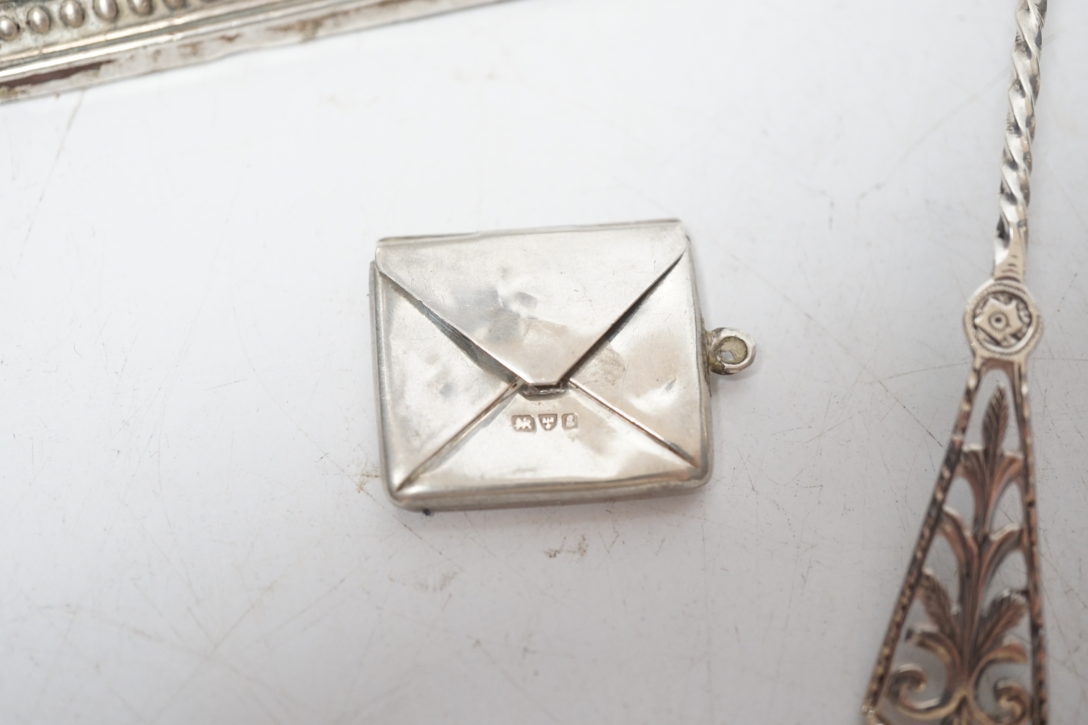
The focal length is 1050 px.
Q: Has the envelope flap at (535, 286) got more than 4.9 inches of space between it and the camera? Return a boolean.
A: False
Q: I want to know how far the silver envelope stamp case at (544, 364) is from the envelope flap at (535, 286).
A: Around 0.3 inches, point to point.
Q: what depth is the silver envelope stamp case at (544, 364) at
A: About 3.5 inches from the camera.
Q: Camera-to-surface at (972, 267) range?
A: 3.7 inches, roughly.
